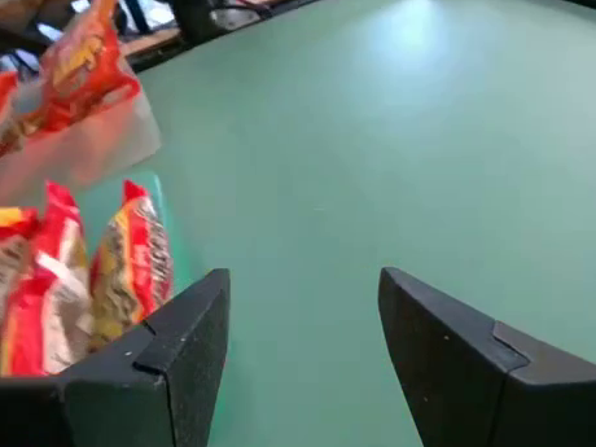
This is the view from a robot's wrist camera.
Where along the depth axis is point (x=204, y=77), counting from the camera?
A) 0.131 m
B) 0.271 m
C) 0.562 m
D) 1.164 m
C)

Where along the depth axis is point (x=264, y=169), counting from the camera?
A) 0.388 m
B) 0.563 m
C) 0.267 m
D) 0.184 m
A)

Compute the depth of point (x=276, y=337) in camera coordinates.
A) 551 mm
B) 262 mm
B)

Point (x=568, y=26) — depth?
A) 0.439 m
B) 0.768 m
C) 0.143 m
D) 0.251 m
A)

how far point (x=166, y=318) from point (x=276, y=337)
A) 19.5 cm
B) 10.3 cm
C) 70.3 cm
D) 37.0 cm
A)

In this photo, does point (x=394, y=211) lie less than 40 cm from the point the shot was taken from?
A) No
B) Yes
B)

